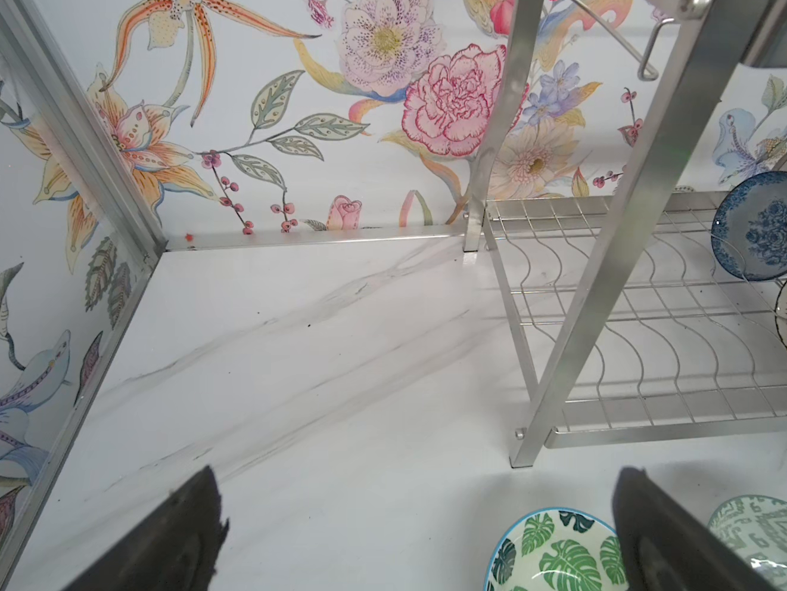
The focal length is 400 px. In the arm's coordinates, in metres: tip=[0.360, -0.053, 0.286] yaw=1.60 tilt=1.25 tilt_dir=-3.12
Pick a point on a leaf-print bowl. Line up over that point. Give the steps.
Leaf-print bowl: pixel (556, 574)
Going straight down, the gripper lands: below the picture
Error right in the picture ≈ 0.111 m
Error up in the picture ≈ 0.029 m
Picture right, in the arm's axes = (cos(yaw), sin(yaw)) = (cos(1.60), sin(1.60)) = (-0.029, 1.000)
Picture up, in the arm's axes = (-sin(yaw), cos(yaw)) = (-1.000, -0.029)
Move = error right × picture right + error up × picture up = 0.111 × (-0.029, 1.000) + 0.029 × (-1.000, -0.029) = (-0.032, 0.110) m
New position = tip + move = (0.360, -0.053) + (-0.032, 0.110) = (0.328, 0.057) m
Distance to move = √((-0.032)² + 0.110²) = 0.115 m
Lined up already (within 0.02 m)? 0.115 ≥ 0.02, so no
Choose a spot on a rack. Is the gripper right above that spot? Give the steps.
Rack: pixel (652, 350)
Going straight down, the gripper lands: below the picture
Error right in the picture ≈ 0.270 m
Error up in the picture ≈ 0.221 m
Picture right, in the arm's axes = (cos(yaw), sin(yaw)) = (cos(1.60), sin(1.60)) = (-0.029, 1.000)
Picture up, in the arm's axes = (-sin(yaw), cos(yaw)) = (-1.000, -0.029)
Move = error right × picture right + error up × picture up = 0.270 × (-0.029, 1.000) + 0.221 × (-1.000, -0.029) = (-0.229, 0.264) m
New position = tip + move = (0.360, -0.053) + (-0.229, 0.264) = (0.131, 0.211) m
Distance to move = √((-0.229)² + 0.264²) = 0.349 m
Lined up (within 0.02 m)? 0.349 ≥ 0.02, so no
